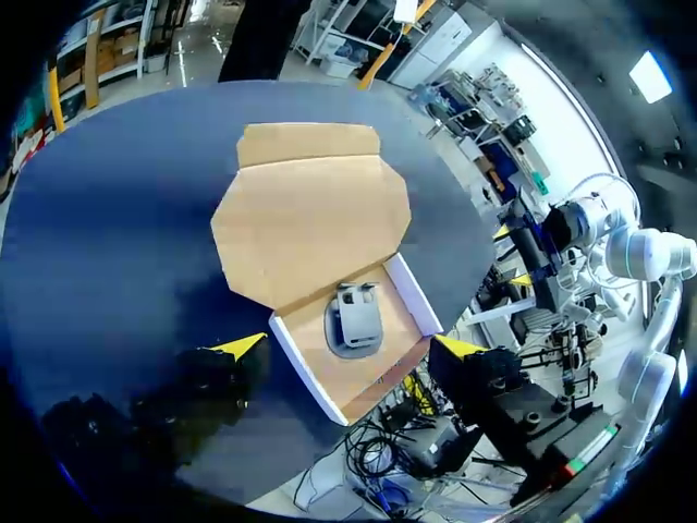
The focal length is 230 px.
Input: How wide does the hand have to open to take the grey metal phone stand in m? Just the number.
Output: 0.069
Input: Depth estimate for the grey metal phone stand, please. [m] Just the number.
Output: 0.268
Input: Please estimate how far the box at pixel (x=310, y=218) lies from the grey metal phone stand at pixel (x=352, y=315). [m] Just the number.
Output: 0.124
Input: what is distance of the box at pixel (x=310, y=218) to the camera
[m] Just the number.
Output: 0.226
